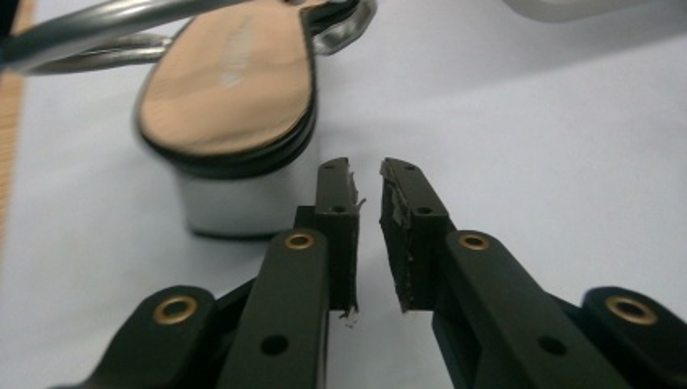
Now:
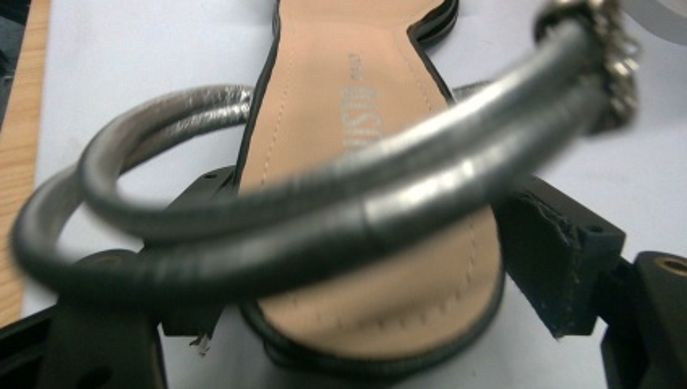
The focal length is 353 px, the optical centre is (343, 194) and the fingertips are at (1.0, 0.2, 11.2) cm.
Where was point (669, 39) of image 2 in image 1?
[534, 18]
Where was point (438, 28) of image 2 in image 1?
[337, 14]
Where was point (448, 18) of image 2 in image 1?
[349, 4]
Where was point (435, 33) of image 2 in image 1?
[334, 18]
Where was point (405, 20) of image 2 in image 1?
[305, 1]
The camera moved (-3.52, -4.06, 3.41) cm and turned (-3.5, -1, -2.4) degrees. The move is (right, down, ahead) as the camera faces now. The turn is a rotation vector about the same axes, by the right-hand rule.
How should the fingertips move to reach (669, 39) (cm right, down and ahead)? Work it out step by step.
In image 1: (534, 18)
Lens distortion: small
Without the rotation = (534, 18) rotated by (3.5, 1, 2.4) degrees = (557, -3)
Parallax in x = 557 - 669 = -112 px
Pixels from centre = 557 - 343 = 214 px
Depth = (focal length * move right - pixels from centre * move ahead) / parallax = (353 * (-3.52) - 214 * 3.41) / (-112) = (-1242.56 - 729.74) / (-112) = -1972.3 / (-112) = 17.6 cm
Right of the camera ~ 16.4 cm
Down from the camera ~ -7.8 cm
Offset = (right, down, depth) - fingertips = (16.4, -7.8, 17.6) - (1.0, 0.2, 11.2) = (15.4, -8.0, 6.4) cm
Between the fingers? no
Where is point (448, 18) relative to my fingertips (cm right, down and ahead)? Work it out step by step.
In image 1: (349, 4)
Lens distortion: small
Without the rotation = (349, 4) rotated by (3.5, 1, 2.4) degrees = (364, -24)
Parallax in x = 364 - 448 = -84 px
Pixels from centre = 364 - 343 = 21 px
Depth = (focal length * move right - pixels from centre * move ahead) / parallax = (353 * (-3.52) - 21 * 3.41) / (-84) = (-1242.56 - 71.61) / (-84) = -1314.17 / (-84) = 15.6 cm
Right of the camera = (x - centre x) * depth / focal length = (448 - 343) * 15.6 / 353 = 4.6 cm
Down from the camera = (y - centre y) * depth / focal length = (18 - 194) * 15.6 / 353 = -7.8 cm
Offset = (right, down, depth) - fingertips = (4.6, -7.8, 15.6) - (1.0, 0.2, 11.2) = (3.6, -8.0, 4.4) cm
Between the fingers? no
